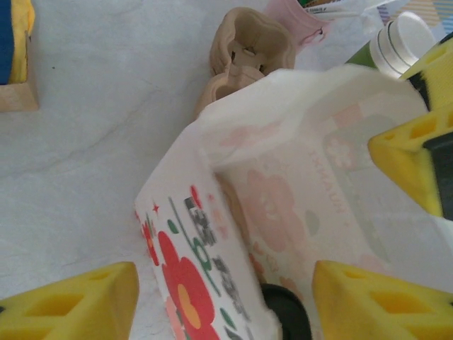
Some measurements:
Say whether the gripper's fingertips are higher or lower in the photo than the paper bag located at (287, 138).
Lower

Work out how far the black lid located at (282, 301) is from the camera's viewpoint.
9.5 in

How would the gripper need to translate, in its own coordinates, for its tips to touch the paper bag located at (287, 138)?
Right: 1.9 in; up: 0.1 in; forward: 5.2 in

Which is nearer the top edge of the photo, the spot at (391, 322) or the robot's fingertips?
The robot's fingertips

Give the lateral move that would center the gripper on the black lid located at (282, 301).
Right: 2.0 in

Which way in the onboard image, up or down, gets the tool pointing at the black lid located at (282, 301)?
Down

